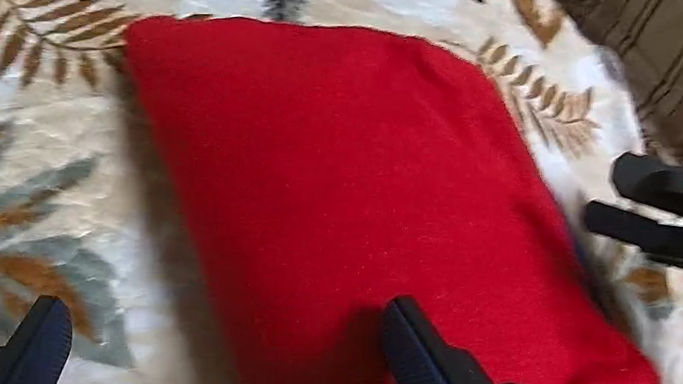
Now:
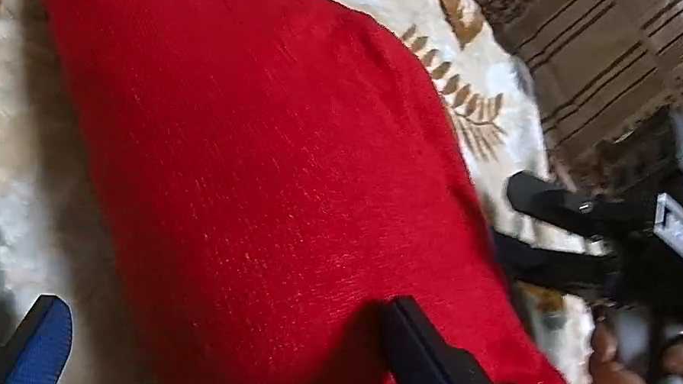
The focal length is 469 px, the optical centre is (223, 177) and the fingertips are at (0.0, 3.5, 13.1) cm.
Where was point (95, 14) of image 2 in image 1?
[174, 83]
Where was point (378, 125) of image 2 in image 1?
[436, 140]
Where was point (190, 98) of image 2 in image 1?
[254, 143]
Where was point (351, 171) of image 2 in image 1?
[399, 186]
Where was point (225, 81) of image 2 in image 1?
[283, 124]
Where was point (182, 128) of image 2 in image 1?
[248, 168]
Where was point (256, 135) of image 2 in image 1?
[309, 166]
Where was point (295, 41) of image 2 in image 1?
[350, 76]
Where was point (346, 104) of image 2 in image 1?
[401, 125]
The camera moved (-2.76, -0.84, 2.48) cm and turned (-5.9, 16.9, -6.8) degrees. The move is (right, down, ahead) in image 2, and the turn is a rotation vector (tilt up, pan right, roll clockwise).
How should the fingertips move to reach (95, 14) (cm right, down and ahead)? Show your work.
Same point in image 1: (174, 83)
Lens distortion: too large to triangulate
Estimated depth ~ 16.2 cm
Right of the camera ~ -4.7 cm
Down from the camera ~ -6.0 cm
Offset = (right, down, depth) - fingertips = (-4.7, -6.0, 16.2) - (0.0, 3.5, 13.1) = (-4.7, -9.5, 3.1) cm
Is that point where the fingertips would close? no
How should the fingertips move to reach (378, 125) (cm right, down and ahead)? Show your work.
Same point in image 1: (436, 140)
Lens distortion: too large to triangulate
Estimated depth ~ 17.0 cm
Right of the camera ~ 5.9 cm
Down from the camera ~ -1.9 cm
Offset = (right, down, depth) - fingertips = (5.9, -1.9, 17.0) - (0.0, 3.5, 13.1) = (5.9, -5.4, 3.9) cm
Is that point where the fingertips would close? no
